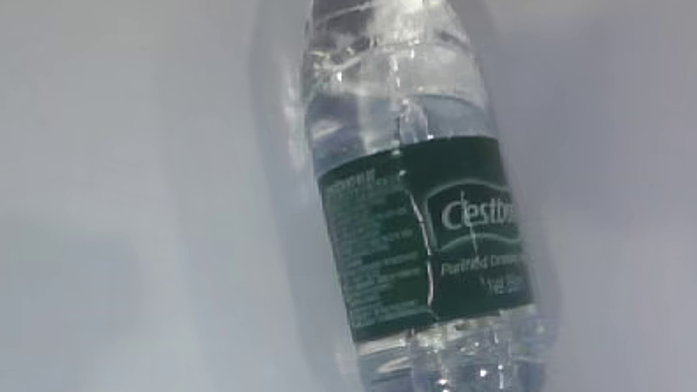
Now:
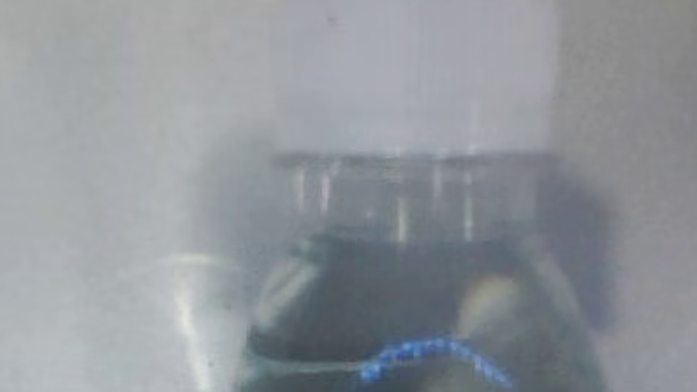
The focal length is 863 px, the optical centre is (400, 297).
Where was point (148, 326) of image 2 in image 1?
[260, 72]
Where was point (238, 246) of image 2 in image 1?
[292, 31]
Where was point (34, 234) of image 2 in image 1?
[207, 41]
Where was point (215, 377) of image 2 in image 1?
[291, 90]
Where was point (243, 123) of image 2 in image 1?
out of view
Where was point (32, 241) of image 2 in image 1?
[207, 44]
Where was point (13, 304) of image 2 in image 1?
[201, 72]
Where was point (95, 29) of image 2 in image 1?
out of view
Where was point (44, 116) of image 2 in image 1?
out of view
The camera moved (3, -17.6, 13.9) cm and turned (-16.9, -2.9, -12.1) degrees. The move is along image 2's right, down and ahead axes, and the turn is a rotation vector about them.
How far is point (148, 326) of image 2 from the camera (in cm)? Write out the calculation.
Match in image 1: (260, 72)
Lens distortion: small
Without the rotation = (260, 72) rotated by (16.9, 2.9, 12.1) degrees = (374, -252)
Shift in y = -252 − 326 = -578 px
Pixels from centre = -252 − 297 = -549 px
Depth = (focal length × move down − pixels from centre × move ahead) / shift = (863 × (-17.6) − (-549) × 13.9) / (-578) = (-15188.8 − (-7631.1)) / (-578) = -7557.7 / (-578) = 13.1 cm
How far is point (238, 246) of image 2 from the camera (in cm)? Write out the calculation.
Match in image 1: (292, 31)
Lens distortion: small
Without the rotation = (292, 31) rotated by (16.9, 2.9, 12.1) degrees = (419, -298)
Shift in y = -298 − 246 = -544 px
Pixels from centre = -298 − 297 = -595 px
Depth = (focal length × move down − pixels from centre × move ahead) / shift = (863 × (-17.6) − (-595) × 13.9) / (-544) = (-15188.8 − (-8270.5)) / (-544) = -6918.3 / (-544) = 12.7 cm
